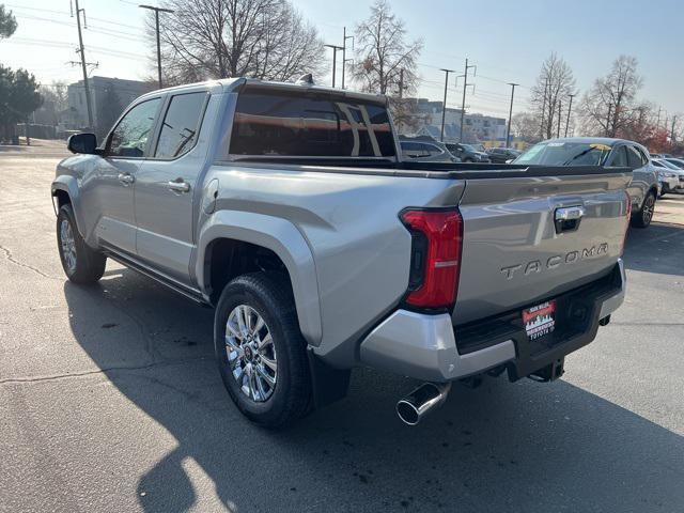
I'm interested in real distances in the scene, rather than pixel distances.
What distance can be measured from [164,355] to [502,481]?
2.64 m

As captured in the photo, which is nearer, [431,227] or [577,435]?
[431,227]

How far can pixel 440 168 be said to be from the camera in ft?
14.2

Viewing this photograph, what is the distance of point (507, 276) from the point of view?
97.7 inches

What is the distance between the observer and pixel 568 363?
166 inches

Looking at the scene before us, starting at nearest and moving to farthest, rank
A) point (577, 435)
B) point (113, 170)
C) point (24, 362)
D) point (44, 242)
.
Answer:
point (577, 435) → point (24, 362) → point (113, 170) → point (44, 242)

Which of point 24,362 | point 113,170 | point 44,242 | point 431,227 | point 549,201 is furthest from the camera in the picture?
point 44,242

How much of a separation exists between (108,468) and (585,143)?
31.7ft

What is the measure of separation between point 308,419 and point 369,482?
687mm

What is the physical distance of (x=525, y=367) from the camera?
2.56 m

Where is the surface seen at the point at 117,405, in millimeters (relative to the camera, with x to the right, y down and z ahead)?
(-1402, 929, 3379)

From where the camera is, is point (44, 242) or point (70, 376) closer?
point (70, 376)

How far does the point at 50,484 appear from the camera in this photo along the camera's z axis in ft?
8.51

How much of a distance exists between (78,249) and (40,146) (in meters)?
50.7

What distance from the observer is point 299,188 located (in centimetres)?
270

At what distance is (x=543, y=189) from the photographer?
252cm

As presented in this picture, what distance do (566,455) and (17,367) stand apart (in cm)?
365

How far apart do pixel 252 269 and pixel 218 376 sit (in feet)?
2.87

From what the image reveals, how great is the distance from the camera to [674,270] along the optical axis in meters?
7.86

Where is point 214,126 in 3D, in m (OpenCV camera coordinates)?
(-0.85, -0.86, 3.60)

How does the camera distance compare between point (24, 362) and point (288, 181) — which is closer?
point (288, 181)

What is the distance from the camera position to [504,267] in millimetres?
2449

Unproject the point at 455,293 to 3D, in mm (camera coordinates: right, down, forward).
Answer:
(476, 154, 2268)
